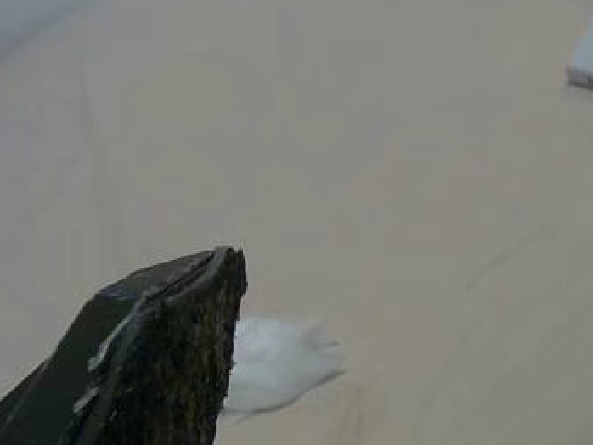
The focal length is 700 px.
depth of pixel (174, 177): 48.6 cm
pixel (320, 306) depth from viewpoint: 33.2 cm
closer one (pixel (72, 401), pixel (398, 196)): pixel (72, 401)
